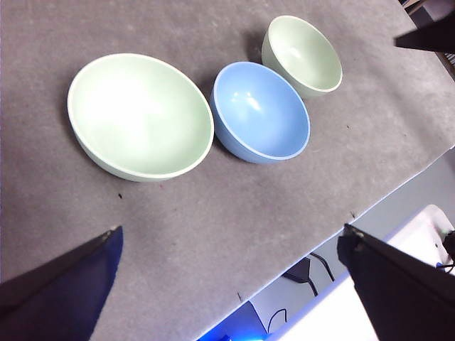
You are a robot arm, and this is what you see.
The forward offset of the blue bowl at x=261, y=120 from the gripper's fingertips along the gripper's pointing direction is 32.3 cm.
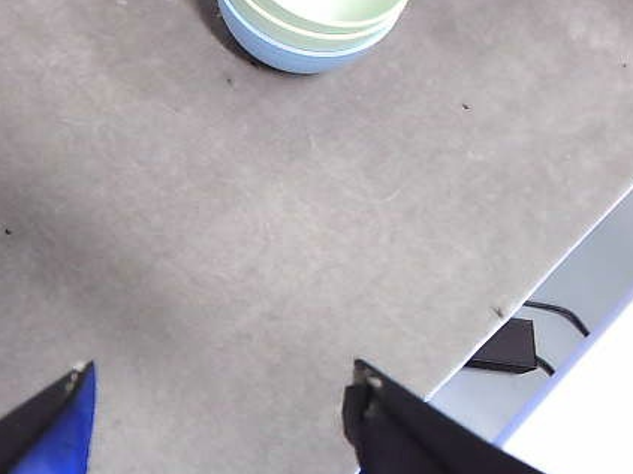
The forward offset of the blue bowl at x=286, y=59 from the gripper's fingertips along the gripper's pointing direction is 38.0 cm.
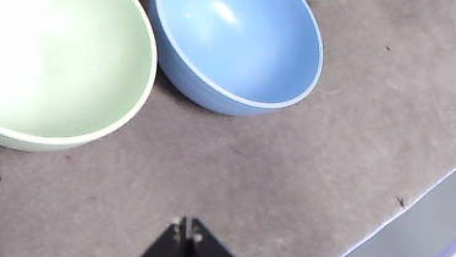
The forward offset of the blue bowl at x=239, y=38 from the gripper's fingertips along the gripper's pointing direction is 32.2 cm.
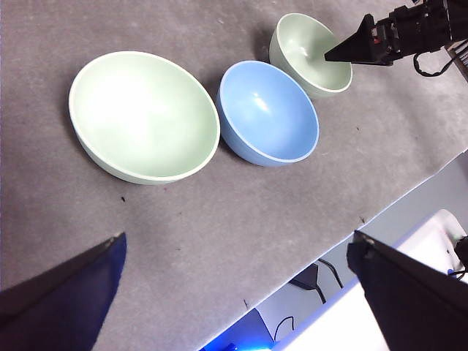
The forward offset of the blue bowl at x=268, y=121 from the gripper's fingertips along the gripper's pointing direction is 32.3 cm.
